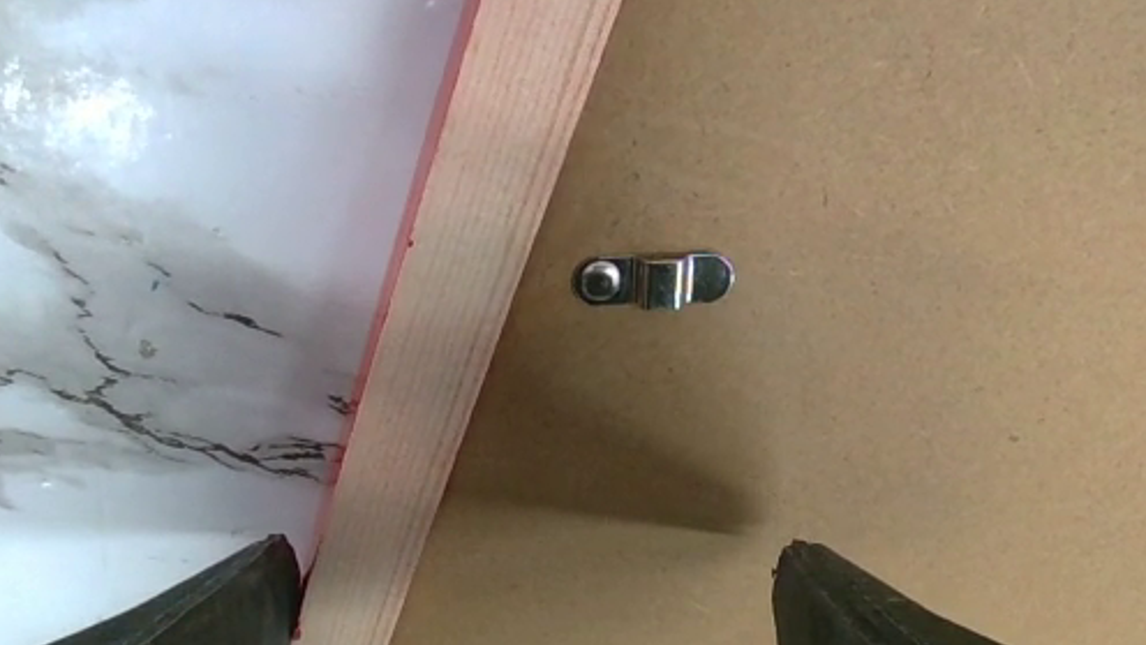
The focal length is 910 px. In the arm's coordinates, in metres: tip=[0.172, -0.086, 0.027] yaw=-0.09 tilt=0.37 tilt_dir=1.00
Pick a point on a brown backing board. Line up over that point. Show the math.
Brown backing board: pixel (985, 135)
Spot straight below the gripper: (531, 528)
Offset right in the picture ≈ 0.071 m
Offset up in the picture ≈ 0.064 m
Picture right, in the arm's axes = (cos(yaw), sin(yaw)) = (cos(-0.09), sin(-0.09)) = (0.996, -0.090)
Picture up, in the arm's axes = (-sin(yaw), cos(yaw)) = (0.090, 0.996)
Move = offset right × picture right + offset up × picture up = 0.071 × (0.996, -0.090) + 0.064 × (0.090, 0.996) = (0.076, 0.057) m
Goal = tip + move = (0.172, -0.086) + (0.076, 0.057) = (0.248, -0.029) m
Length of the move = √(0.076² + 0.057²) = 0.095 m
Lined up before the move (within 0.02 m)? 0.095 ≥ 0.02, so no
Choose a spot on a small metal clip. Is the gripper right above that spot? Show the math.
Small metal clip: pixel (657, 280)
Spot straight below the gripper: (531, 528)
Offset right in the picture ≈ 0.021 m
Offset up in the picture ≈ 0.044 m
Picture right, in the arm's axes = (cos(yaw), sin(yaw)) = (cos(-0.09), sin(-0.09)) = (0.996, -0.090)
Picture up, in the arm's axes = (-sin(yaw), cos(yaw)) = (0.090, 0.996)
Move = offset right × picture right + offset up × picture up = 0.021 × (0.996, -0.090) + 0.044 × (0.090, 0.996) = (0.025, 0.042) m
Goal = tip + move = (0.172, -0.086) + (0.025, 0.042) = (0.197, -0.044) m
Length of the move = √(0.025² + 0.042²) = 0.049 m
Lined up (within 0.02 m)? 0.049 ≥ 0.02, so no
